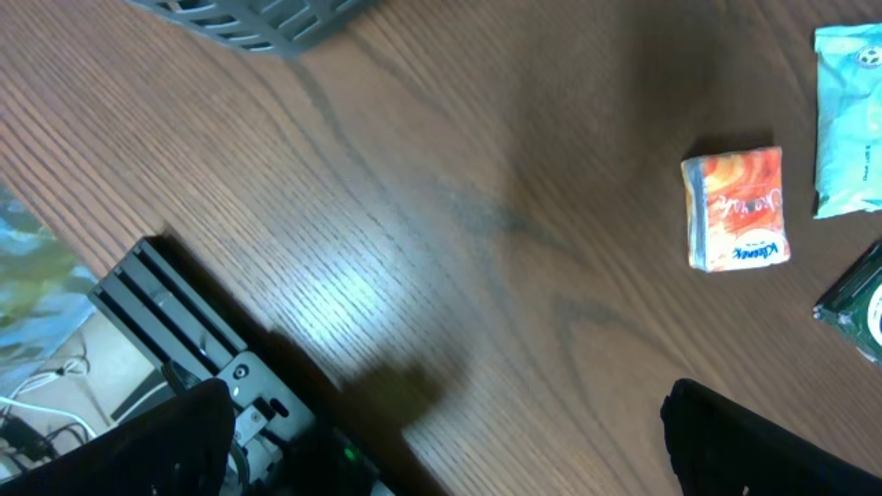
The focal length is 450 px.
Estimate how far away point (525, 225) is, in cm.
31.0
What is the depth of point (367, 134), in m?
0.310
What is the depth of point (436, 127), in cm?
30.8
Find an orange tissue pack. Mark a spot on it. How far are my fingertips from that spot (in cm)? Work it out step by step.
Where the fingertips would meet: pixel (439, 407), depth ≈ 9.5 cm
Orange tissue pack: pixel (733, 179), depth ≈ 27.1 cm
Forward = object depth − fingertip depth = 27.1 − 9.5 = 17.6 cm
Right of the fingertips ≈ 17.8 cm
Down from the fingertips ≈ -7.6 cm
Total distance = √(forward² + right² + down²) = √(17.6² + 17.8² + (-7.6)²) = 26.2 cm
